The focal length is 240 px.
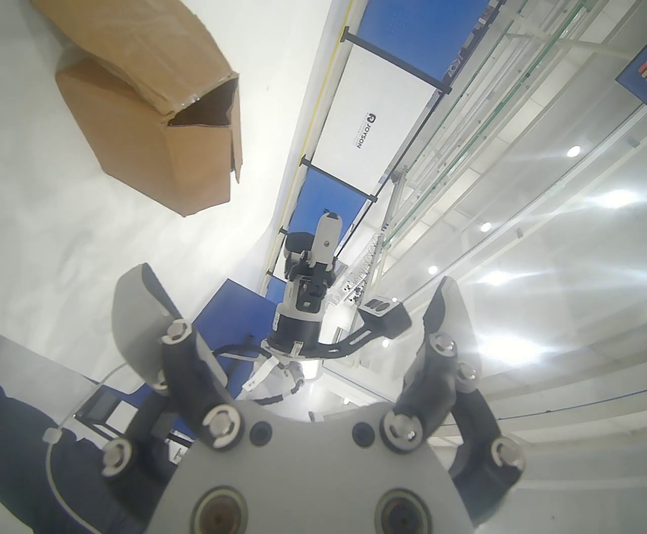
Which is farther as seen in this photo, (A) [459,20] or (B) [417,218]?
(B) [417,218]

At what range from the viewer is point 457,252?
5038 millimetres

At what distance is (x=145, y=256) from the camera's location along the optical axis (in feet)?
0.971

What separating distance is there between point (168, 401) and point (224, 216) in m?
0.426

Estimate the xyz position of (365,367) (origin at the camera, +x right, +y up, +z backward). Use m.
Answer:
(1.414, -2.756, -6.606)

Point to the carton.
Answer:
(152, 127)

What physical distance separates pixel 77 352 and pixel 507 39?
6.297 metres

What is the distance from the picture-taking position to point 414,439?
0.188ft

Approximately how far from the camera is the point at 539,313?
372.7 cm

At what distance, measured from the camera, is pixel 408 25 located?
2.070m

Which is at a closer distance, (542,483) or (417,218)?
(542,483)

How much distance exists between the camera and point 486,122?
425.1 cm

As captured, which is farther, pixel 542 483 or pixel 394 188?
pixel 394 188

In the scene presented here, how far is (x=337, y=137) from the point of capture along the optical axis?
3023mm

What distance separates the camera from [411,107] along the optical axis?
8.167 feet

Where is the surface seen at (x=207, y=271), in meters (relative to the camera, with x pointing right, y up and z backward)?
(-0.229, -0.009, -0.518)

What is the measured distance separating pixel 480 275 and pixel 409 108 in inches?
137.81

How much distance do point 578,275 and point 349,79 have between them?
4133 mm
